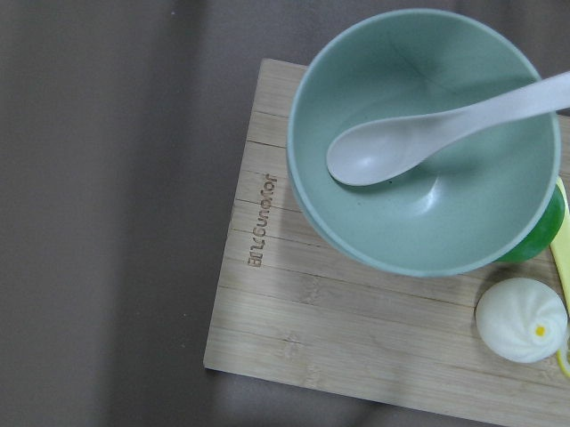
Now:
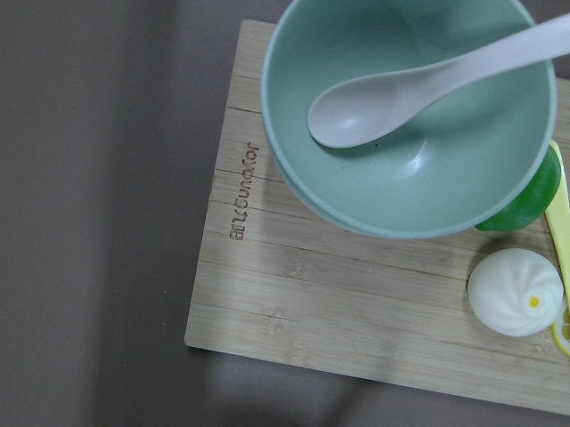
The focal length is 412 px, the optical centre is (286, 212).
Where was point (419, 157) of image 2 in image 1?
[431, 194]
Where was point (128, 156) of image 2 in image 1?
[152, 185]
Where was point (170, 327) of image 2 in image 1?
[189, 349]
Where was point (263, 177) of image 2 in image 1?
[280, 207]
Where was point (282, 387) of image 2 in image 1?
[296, 408]
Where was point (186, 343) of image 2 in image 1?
[205, 365]
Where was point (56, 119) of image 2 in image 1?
[84, 149]
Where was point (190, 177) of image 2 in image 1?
[210, 205]
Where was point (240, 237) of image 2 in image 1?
[258, 263]
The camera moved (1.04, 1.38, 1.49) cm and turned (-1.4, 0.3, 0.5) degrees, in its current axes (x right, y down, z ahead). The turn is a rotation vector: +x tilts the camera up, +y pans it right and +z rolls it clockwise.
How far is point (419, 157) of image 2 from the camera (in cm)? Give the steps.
Same point in image 1: (431, 194)
Lens distortion: small
Corrected for the turn = (431, 194) rotated by (1.4, -0.3, -0.5) degrees = (429, 183)
Shift in y = 183 - 157 = 26 px
Pixels from centre = 183 - 212 = -29 px
Depth = (focal length * move down - pixels from centre * move ahead) / shift = (412 * 1.38 - (-29) * 1.49) / 26 = (568.56 - (-43.21)) / 26 = 611.77 / 26 = 23.5 cm
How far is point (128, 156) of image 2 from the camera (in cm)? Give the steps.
Same point in image 1: (152, 185)
Lens distortion: small
Corrected for the turn = (152, 185) rotated by (1.4, -0.3, -0.5) degrees = (149, 176)
Shift in x = 149 - 128 = 21 px
Pixels from centre = 149 - 286 = -137 px
Depth = (focal length * move right - pixels from centre * move ahead) / shift = (412 * 1.04 - (-137) * 1.49) / 21 = (428.48 - (-204.13)) / 21 = 632.61 / 21 = 30.1 cm
